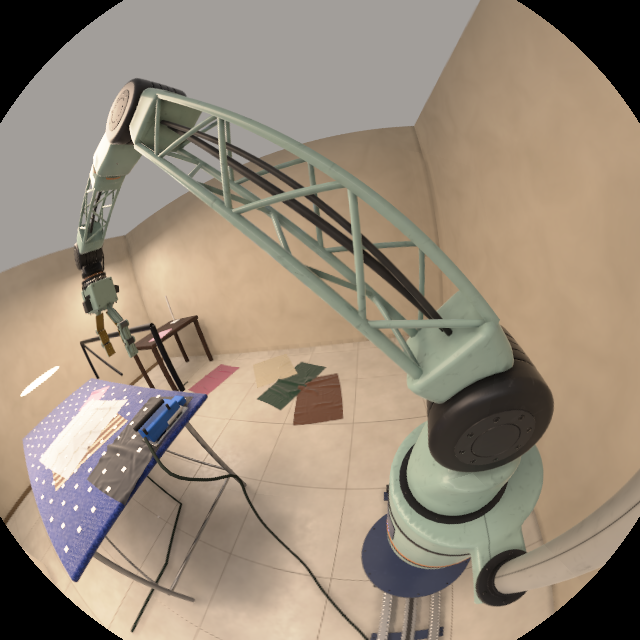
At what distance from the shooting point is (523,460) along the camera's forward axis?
21.9 cm

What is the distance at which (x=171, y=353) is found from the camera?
376.5 centimetres

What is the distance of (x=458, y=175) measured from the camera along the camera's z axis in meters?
1.315

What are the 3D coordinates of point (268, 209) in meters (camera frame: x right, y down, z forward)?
(-0.059, -0.127, 0.235)

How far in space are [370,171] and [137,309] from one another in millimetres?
4399

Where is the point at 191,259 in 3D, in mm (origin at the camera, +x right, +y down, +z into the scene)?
(-1907, -898, 2906)

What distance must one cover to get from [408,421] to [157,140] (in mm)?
1921

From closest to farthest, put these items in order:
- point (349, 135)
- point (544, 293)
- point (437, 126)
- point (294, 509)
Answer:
point (544, 293) < point (294, 509) < point (437, 126) < point (349, 135)

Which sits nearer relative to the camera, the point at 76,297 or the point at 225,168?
the point at 225,168

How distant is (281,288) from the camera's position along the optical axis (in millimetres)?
2845

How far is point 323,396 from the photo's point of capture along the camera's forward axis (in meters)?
2.074

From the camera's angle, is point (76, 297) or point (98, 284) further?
point (76, 297)

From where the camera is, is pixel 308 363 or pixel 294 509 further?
pixel 308 363

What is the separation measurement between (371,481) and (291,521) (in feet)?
1.833

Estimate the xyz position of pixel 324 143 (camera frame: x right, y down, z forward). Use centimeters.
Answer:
(5.2, -202.7, 204.9)

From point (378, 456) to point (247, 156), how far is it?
1.655 metres

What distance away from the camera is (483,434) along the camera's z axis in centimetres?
14.7

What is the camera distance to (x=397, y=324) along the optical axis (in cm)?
16.6

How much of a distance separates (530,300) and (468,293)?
124.7cm

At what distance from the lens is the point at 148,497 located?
1047 mm

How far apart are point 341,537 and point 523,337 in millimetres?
1525

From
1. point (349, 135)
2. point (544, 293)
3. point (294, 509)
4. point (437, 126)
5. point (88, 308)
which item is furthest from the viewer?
point (349, 135)

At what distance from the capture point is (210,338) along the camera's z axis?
339.4 cm
